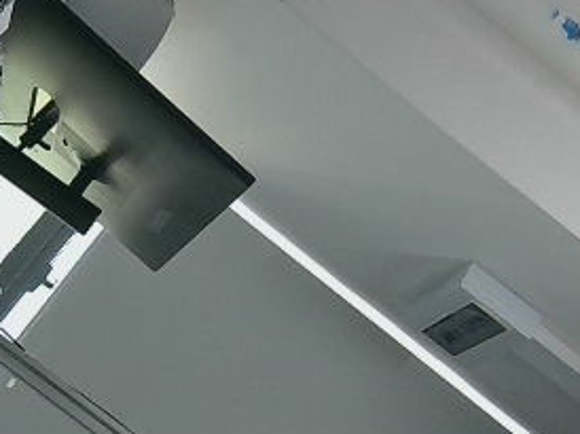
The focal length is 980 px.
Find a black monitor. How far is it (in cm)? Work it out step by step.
Location: (92, 142)
Endpoints: (2, 68), (189, 240)
Apparent size = sqrt((189 - 2)^2 + (240 - 68)^2) = 254 px
Actual size: about 31.3 cm
Distance = focal length * actual size / apparent size = 980 * 31.3 / 254 = 120.8 cm
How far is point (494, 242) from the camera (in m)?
2.55
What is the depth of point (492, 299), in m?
2.61
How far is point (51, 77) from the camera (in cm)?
112.6
